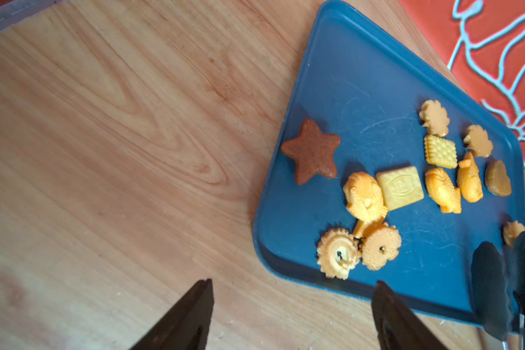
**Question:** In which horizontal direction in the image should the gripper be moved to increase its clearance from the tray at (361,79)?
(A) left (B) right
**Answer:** (A) left

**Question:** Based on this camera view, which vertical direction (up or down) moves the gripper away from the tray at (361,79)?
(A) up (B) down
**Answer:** (B) down

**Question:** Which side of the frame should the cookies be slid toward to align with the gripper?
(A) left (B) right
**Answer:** (A) left

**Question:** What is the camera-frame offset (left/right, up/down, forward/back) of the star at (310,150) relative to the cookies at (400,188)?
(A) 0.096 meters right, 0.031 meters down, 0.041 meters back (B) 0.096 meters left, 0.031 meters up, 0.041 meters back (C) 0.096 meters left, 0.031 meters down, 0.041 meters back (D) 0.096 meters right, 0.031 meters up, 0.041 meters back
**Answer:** (B) 0.096 meters left, 0.031 meters up, 0.041 meters back

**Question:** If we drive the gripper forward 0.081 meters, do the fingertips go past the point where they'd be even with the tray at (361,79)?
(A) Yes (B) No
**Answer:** (B) No

